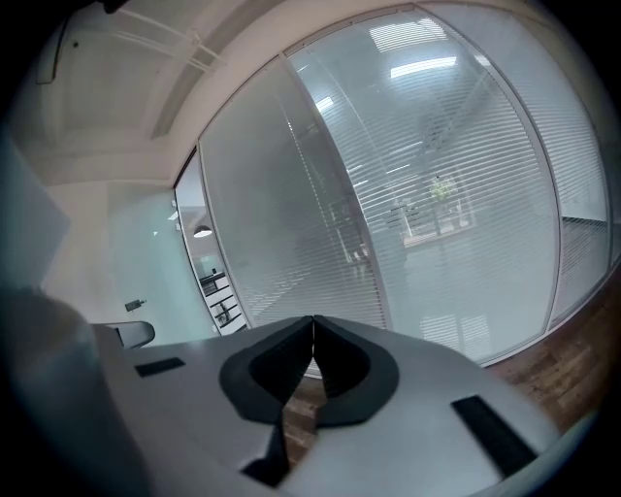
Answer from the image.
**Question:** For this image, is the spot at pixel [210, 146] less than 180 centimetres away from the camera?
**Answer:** Yep.

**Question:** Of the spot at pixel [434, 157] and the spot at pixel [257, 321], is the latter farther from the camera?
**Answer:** Yep.

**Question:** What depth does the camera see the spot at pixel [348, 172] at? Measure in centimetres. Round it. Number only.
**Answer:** 64

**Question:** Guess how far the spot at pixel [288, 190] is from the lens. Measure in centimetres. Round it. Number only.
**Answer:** 80

